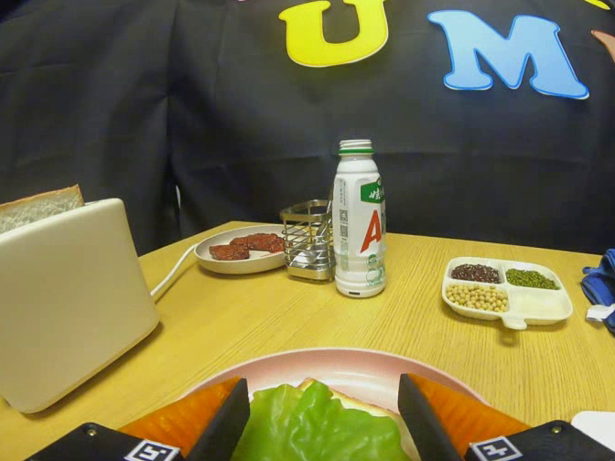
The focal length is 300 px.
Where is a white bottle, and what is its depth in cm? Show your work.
Position in the image: (357, 209)
Opposite edges: (332, 218), (384, 218)
Size in pixels = 384 - 332 = 52 px
Real size ≈ 5.8 cm
Depth = focal length × real size / size in pixels = 300 × 5.8 / 52 = 33.5 cm
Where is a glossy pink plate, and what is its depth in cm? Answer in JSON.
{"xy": [361, 372], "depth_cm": 20.0}
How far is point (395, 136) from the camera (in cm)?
61.4
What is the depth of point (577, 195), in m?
0.486
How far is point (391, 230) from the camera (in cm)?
70.1
